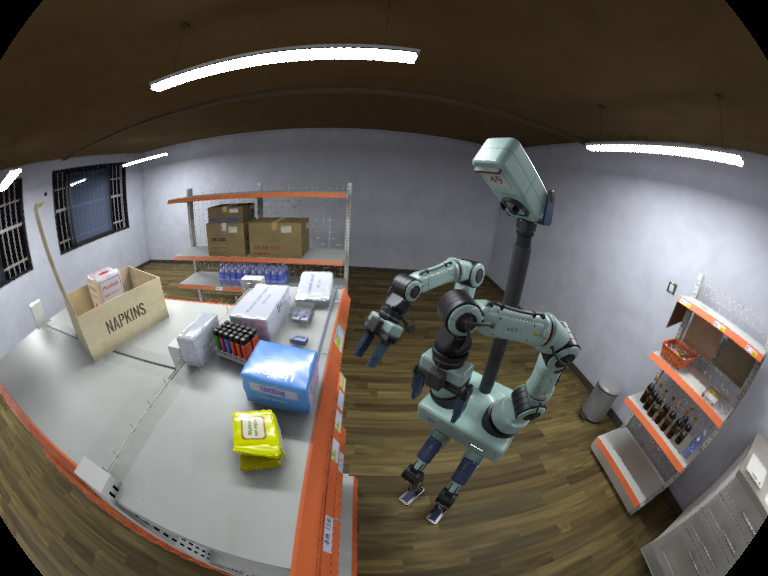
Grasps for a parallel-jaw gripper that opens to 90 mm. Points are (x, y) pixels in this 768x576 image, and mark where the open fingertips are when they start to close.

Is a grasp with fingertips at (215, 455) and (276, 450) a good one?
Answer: No

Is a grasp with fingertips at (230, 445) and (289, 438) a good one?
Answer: Yes

